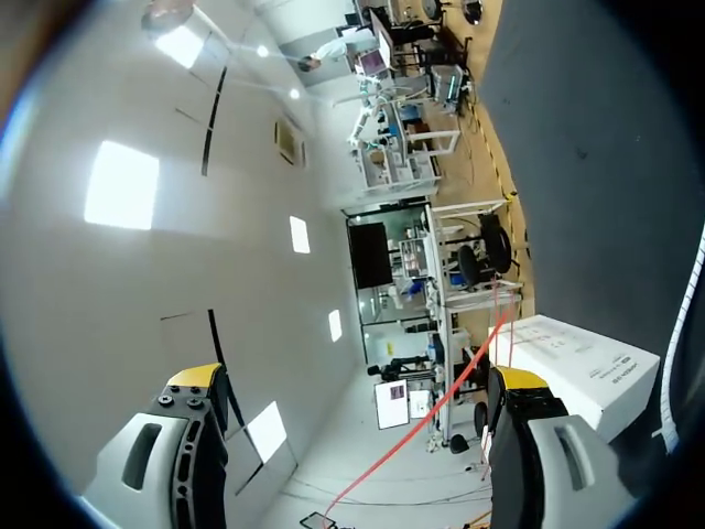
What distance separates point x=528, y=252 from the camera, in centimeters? about 140.9 centimeters
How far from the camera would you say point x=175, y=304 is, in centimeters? about 134.5 centimeters
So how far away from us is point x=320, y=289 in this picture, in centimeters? about 431.6 centimeters
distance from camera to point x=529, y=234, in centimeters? about 33.3 centimeters
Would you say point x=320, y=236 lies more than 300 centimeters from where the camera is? yes
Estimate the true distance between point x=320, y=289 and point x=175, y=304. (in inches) about 119.9 inches
